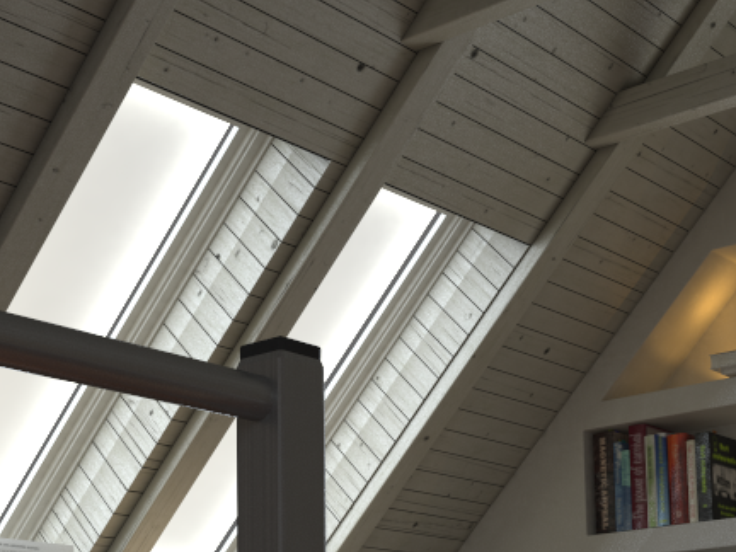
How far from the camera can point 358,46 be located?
2771 millimetres

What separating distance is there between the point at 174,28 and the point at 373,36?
1.30 feet

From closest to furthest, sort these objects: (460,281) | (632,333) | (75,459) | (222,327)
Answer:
(222,327), (75,459), (460,281), (632,333)

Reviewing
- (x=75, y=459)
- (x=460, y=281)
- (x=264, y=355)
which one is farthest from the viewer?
(x=460, y=281)

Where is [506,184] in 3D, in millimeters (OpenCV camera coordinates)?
(291, -186, 3186)

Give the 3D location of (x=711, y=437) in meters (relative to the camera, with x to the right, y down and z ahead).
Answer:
(0.82, 0.38, 3.51)

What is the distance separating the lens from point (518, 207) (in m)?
3.25

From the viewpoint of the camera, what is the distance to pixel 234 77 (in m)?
2.66

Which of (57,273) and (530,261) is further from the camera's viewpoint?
(530,261)

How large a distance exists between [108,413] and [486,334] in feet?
2.77

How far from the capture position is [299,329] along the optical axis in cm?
347

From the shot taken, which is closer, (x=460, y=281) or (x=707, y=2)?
(x=707, y=2)

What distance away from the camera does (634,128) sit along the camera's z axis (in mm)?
3176

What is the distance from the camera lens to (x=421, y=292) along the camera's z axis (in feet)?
11.5

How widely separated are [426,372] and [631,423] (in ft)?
1.84

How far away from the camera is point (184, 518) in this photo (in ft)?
11.9

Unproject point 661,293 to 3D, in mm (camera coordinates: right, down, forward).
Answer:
(716, 42, 3655)

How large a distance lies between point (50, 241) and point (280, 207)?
44 cm

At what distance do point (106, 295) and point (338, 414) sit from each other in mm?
719

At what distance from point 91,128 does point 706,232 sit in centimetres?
167

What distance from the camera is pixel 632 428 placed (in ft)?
12.0

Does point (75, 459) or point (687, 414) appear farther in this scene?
point (687, 414)

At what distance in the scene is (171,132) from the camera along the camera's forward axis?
2981mm
